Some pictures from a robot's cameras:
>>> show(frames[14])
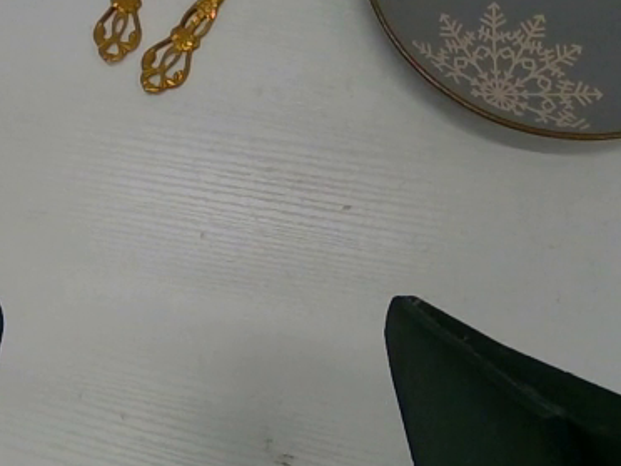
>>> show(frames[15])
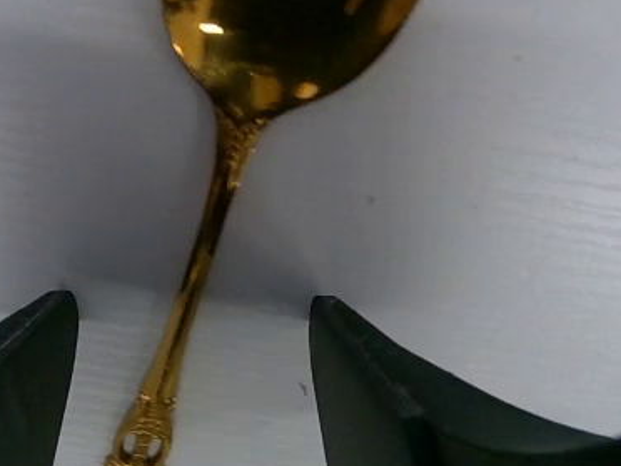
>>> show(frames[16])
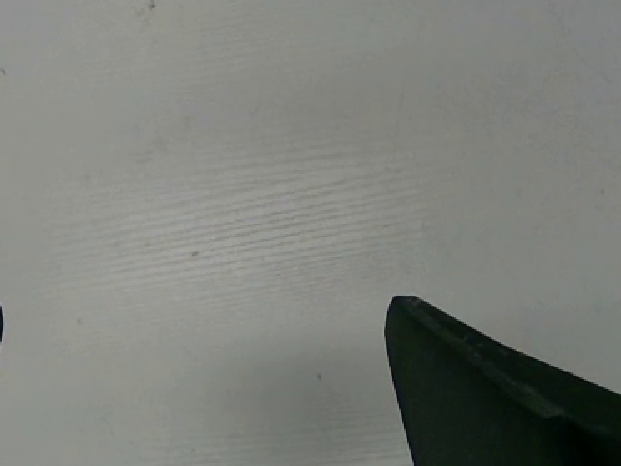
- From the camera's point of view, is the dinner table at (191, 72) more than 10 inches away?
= Yes.
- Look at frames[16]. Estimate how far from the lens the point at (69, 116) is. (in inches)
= 14.0
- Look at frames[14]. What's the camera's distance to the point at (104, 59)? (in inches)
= 13.1
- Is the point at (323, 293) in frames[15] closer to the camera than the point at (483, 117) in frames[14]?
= Yes.
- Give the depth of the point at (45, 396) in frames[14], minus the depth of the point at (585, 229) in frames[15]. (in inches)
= 6.6
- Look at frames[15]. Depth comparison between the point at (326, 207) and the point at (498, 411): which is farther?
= point at (326, 207)
